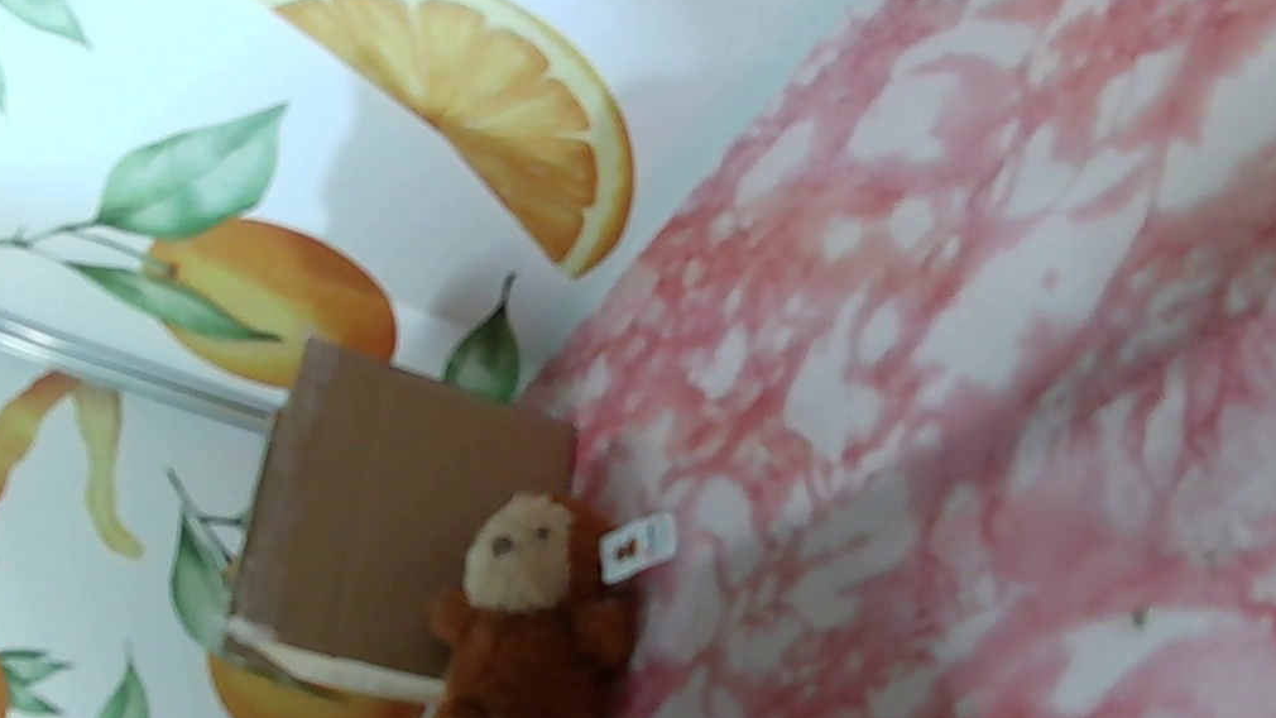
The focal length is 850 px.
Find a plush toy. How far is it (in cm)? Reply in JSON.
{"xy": [536, 631], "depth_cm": 49.2}
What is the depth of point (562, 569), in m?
0.504
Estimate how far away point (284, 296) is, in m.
0.799
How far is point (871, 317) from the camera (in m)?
0.392
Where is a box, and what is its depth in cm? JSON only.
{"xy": [389, 464], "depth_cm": 59.7}
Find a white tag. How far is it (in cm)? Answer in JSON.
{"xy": [647, 541], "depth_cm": 50.5}
